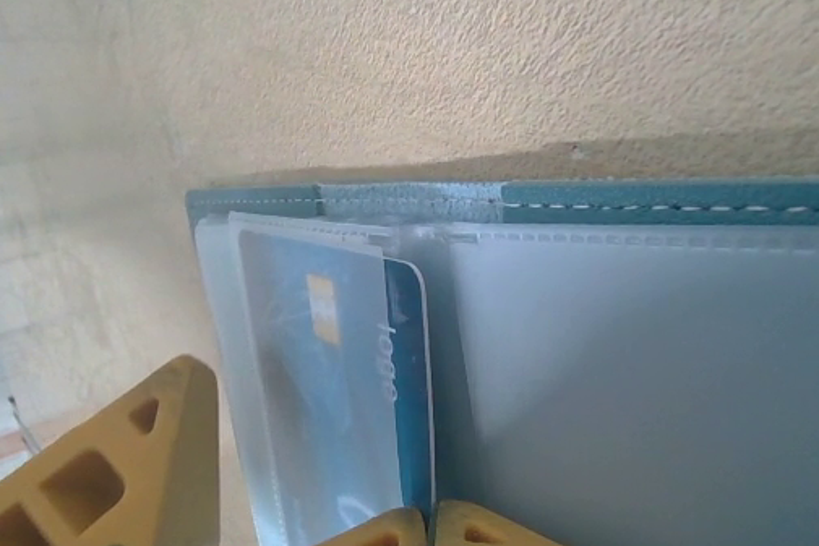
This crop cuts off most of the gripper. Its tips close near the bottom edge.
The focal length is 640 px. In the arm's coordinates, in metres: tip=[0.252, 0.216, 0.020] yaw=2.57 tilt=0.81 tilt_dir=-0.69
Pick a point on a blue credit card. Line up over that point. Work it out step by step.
Blue credit card: at (330, 392)
Spot straight below the gripper: (470, 514)
Gap right in the image ≈ -0.028 m
Gap up in the image ≈ 0.013 m
Image right, in the arm's axes = (cos(yaw), sin(yaw)) = (cos(2.57), sin(2.57)) = (-0.841, 0.541)
Image up, in the arm's axes = (-sin(yaw), cos(yaw)) = (-0.541, -0.841)
Move = gap right · image right + gap up · image up = -0.028 · (-0.841, 0.541) + 0.013 · (-0.541, -0.841) = (0.017, -0.026) m
Target = tip + move = (0.252, 0.216) + (0.017, -0.026) = (0.269, 0.190) m
Distance to move = √(0.017² + (-0.026)²) = 0.031 m
Lined up before moving (within 0.02 m)? 0.031 ≥ 0.02, so no
